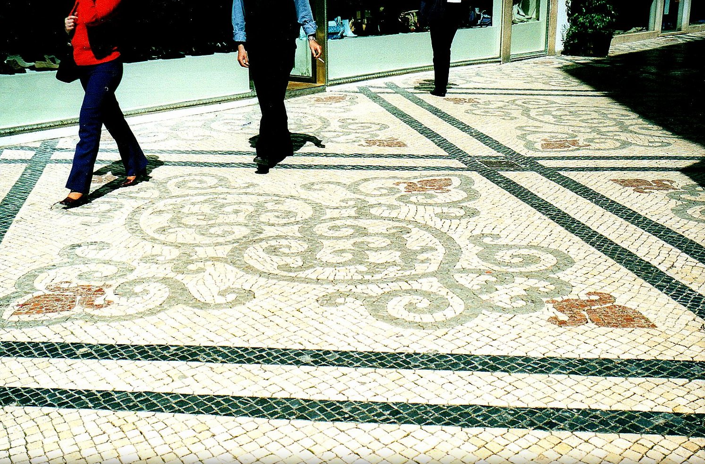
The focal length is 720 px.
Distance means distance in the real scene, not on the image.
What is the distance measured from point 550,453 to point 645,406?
1.20ft

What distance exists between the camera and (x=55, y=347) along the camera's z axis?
223cm

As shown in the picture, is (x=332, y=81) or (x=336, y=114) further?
(x=332, y=81)

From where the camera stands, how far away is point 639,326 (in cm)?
240

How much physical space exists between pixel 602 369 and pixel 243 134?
3.60 m

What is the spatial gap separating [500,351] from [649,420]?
48 cm

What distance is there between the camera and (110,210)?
349 centimetres

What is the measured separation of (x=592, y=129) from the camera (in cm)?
547

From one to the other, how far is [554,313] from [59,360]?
1.60m

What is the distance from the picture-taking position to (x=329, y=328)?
2.37 m

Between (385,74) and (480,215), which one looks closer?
(480,215)

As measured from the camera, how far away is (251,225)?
10.9 feet

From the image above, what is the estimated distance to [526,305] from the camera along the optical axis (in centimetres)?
255

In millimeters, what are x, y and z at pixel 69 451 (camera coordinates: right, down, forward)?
(-685, 532, 1749)

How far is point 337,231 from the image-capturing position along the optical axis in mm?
3259

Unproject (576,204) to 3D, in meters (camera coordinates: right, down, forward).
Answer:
(1.14, -0.14, 3.69)

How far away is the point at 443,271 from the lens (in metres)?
2.84

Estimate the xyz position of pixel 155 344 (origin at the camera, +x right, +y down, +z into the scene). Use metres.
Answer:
(-0.61, 0.35, 2.25)

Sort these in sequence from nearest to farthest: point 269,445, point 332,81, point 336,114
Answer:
point 269,445
point 336,114
point 332,81

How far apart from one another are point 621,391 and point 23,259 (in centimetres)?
227

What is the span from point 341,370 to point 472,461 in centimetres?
51

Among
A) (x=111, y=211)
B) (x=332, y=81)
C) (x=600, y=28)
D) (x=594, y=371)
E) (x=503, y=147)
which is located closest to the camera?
(x=594, y=371)

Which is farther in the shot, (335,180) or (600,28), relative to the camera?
(600,28)
